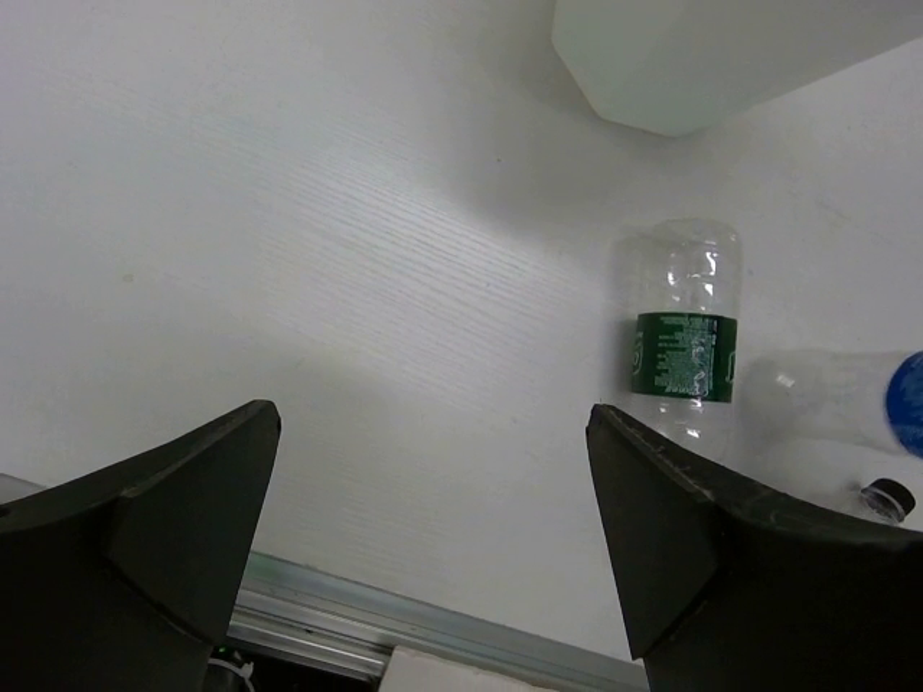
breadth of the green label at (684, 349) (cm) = 6.0
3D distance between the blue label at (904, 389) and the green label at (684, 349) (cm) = 12.0
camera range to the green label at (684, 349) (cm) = 34.6
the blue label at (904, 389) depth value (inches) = 12.5
